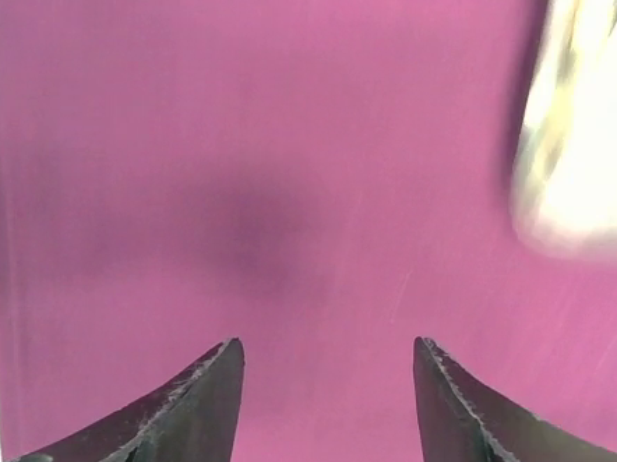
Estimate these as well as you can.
Input: Depth-wise, which is further back, pixel (356, 173) or pixel (372, 450)? Tell me briefly.
Output: Looks like pixel (372, 450).
Input: From this vantage point, how far off is pixel (127, 338)? Roughly is fine. Tell me briefly.
Output: Depth: 20 centimetres.
Input: What's the z-distance of pixel (271, 313) from the camera? Roughly is fine. Tell me briefly.
Output: Roughly 20 centimetres.
Input: How far off is pixel (542, 193) from whoever took this picture? Roughly is fine. Tell me briefly.
Output: 20 centimetres.
Input: i need the depth for pixel (384, 384)
Roughly is fine. Tell me briefly.
Output: About 22 centimetres from the camera.
Input: For this image, determine the depth of pixel (130, 137). Roughly is fine. Tell me briefly.
Output: It's roughly 18 centimetres from the lens.
Input: How far is pixel (372, 450) from pixel (127, 338)? Roughly is fine. Tell me briefly.
Output: I get 11 centimetres.
